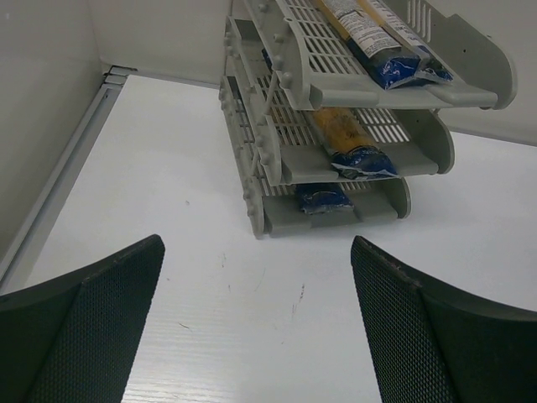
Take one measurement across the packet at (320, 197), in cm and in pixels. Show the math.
Physical span ~ 7.2 cm
Edge pixels: (298, 199), (347, 196)
Apparent span = sqrt((347 - 298)**2 + (199 - 196)**2) = 49 px
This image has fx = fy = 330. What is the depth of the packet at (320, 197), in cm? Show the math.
Distance from the camera = focal length * physical span / apparent span = 330 * 7.2 / 49 = 48.5 cm
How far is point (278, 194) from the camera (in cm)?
48.7
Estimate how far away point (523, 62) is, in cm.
60.9
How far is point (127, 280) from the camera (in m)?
0.12
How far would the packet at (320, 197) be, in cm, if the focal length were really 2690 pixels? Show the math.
Distance from the camera = focal length * physical span / apparent span = 2690 * 7.2 / 49 = 395.3 cm
